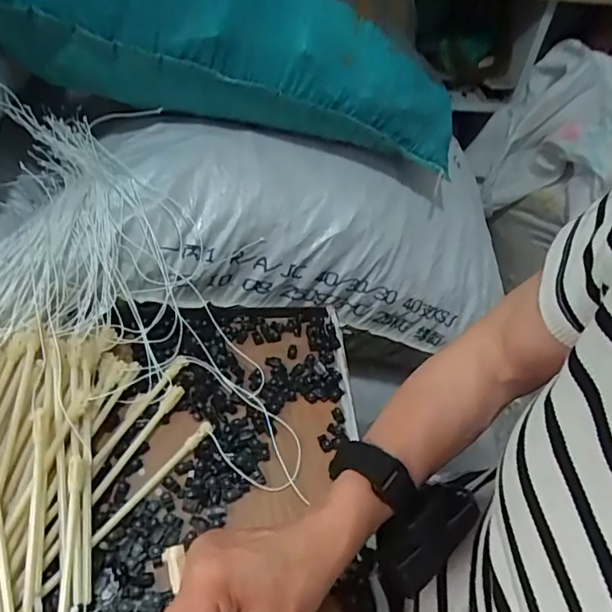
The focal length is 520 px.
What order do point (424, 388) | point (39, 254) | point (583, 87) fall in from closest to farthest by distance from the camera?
point (424, 388) → point (39, 254) → point (583, 87)

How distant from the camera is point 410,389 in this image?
37.6 cm

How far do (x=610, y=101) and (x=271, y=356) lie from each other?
1147 mm

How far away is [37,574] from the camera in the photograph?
0.352 metres

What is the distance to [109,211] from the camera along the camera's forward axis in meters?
0.503

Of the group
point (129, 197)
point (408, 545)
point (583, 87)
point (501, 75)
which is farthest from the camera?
point (501, 75)

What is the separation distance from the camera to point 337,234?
1.953 ft

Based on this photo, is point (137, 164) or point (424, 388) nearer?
point (424, 388)

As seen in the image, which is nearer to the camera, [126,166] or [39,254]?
[39,254]

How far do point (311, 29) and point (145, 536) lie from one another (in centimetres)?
48.5

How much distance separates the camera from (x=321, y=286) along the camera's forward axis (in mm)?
619

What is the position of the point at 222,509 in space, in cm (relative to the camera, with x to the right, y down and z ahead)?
(-6.4, 15.8, 40.4)

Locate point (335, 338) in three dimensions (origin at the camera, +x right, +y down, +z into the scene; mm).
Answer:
(29, 32, 518)

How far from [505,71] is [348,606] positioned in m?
1.431

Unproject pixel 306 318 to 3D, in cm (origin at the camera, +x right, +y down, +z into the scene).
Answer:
(0.0, 1.3, 53.7)

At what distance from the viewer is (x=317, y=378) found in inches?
19.21

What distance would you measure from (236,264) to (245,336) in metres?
0.090

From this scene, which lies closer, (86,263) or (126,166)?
(86,263)

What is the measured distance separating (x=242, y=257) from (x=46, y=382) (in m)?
0.233

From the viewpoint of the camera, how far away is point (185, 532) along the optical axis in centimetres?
39.1

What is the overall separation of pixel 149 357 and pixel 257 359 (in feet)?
0.329

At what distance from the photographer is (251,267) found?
0.577m

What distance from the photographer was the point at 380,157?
0.621m
